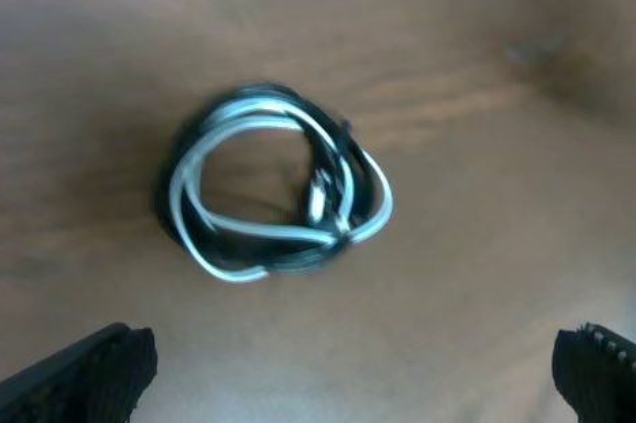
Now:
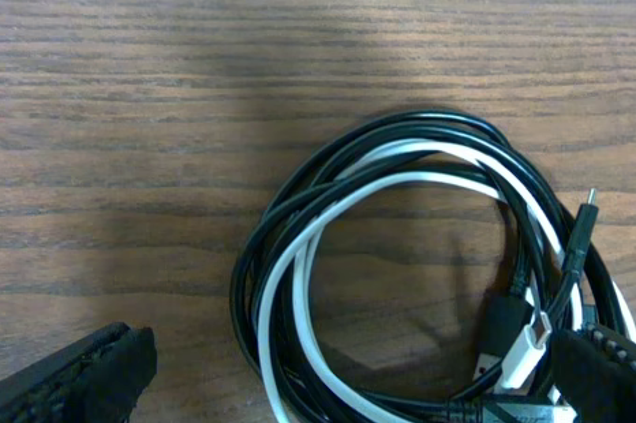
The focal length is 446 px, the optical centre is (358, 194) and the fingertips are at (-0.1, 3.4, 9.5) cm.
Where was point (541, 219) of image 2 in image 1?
[323, 133]
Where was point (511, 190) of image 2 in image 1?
[304, 122]
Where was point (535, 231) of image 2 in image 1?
[321, 141]
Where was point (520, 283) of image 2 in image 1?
[318, 170]
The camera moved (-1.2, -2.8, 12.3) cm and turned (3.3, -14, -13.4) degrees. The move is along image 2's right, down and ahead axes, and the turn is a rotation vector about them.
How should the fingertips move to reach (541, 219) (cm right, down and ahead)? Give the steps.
Match in image 1: (323, 133)
Lens distortion: small
With the camera's turn undone = (323, 133) rotated by (-3.3, 14, 13.4) degrees = (444, 165)
Disparity in x = 444 - 541 = -97 px
Pixels from centre = 444 - 358 = 86 px
Depth = (focal length · move right - pixels from centre · move ahead) / disparity = (446 · (-1.2) - 86 · 12.3) / (-97) = (-535.2 - 1057.8) / (-97) = -1593 / (-97) = 16.4 cm
Right of the camera = (x - centre x) · depth / focal length = (541 - 358) · 16.4 / 446 = 6.7 cm
Down from the camera = (y - centre y) · depth / focal length = (219 - 194) · 16.4 / 446 = 0.9 cm
From the fingertips = (right, down, depth) - fingertips = (6.7, 0.9, 16.4) - (-0.1, 3.4, 9.5) = (6.8, -2.5, 6.9) cm
If I closed now, would that point be between the fingertips? no
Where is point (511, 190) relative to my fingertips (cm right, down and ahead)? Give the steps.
Match in image 1: (304, 122)
Lens distortion: small
With the camera's turn undone = (304, 122) rotated by (-3.3, 14, 13.4) degrees = (428, 150)
Disparity in x = 428 - 511 = -83 px
Pixels from centre = 428 - 358 = 70 px
Depth = (focal length · move right - pixels from centre · move ahead) / disparity = (446 · (-1.2) - 70 · 12.3) / (-83) = (-535.2 - 861) / (-83) = -1396.2 / (-83) = 16.8 cm
Right of the camera = (x - centre x) · depth / focal length = (511 - 358) · 16.8 / 446 = 5.8 cm
Down from the camera = (y - centre y) · depth / focal length = (190 - 194) · 16.8 / 446 = -0.2 cm
From the fingertips = (right, down, depth) - fingertips = (5.8, -0.2, 16.8) - (-0.1, 3.4, 9.5) = (5.9, -3.6, 7.3) cm
If I closed now, would that point be between the fingertips? no
